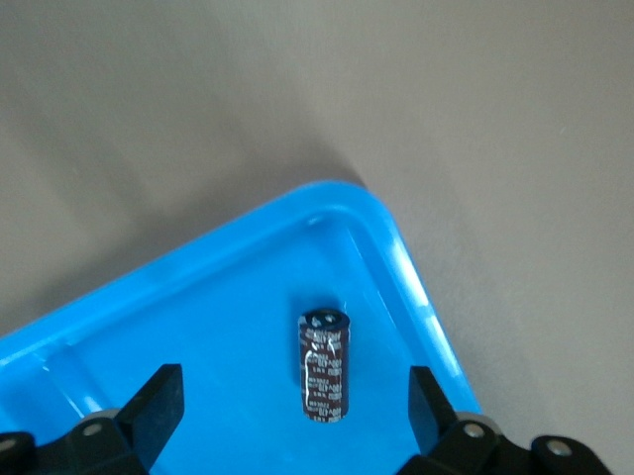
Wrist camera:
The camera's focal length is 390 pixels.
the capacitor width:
2.6 cm
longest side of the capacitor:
6.5 cm
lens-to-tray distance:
23.8 cm
